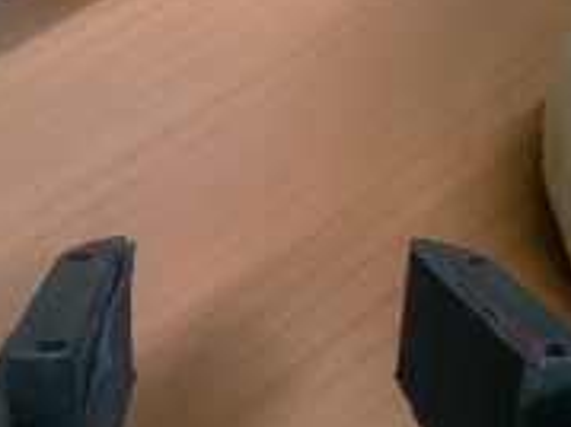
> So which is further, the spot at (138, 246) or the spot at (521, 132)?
The spot at (521, 132).
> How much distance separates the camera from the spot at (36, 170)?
0.132 m.
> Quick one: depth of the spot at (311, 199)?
0.145 m.
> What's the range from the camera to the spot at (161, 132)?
0.141 m.
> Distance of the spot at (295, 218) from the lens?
0.143 m.
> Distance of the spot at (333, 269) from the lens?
0.142 m.
